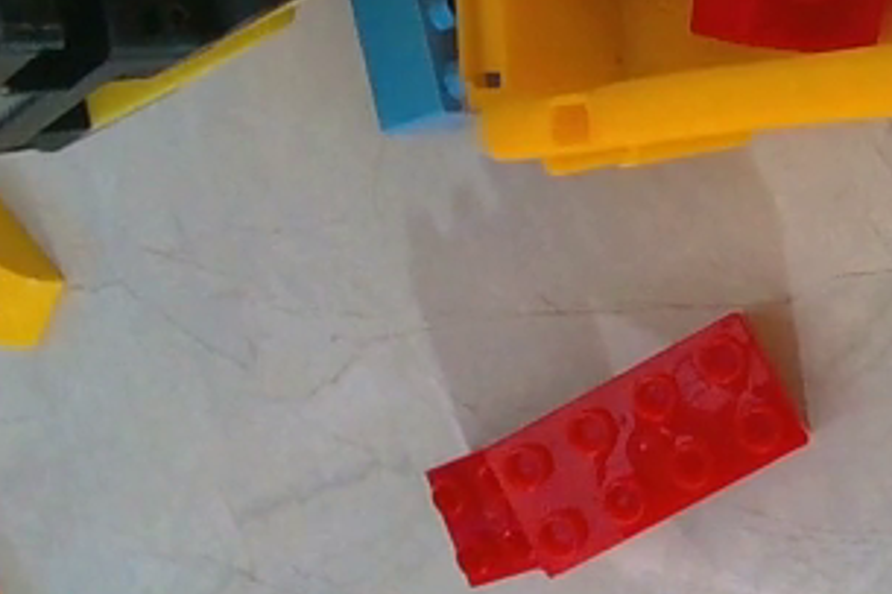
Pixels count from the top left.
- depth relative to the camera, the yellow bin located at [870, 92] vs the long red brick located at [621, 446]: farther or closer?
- Closer
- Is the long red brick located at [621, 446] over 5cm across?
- No
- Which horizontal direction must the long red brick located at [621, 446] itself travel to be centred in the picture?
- Left
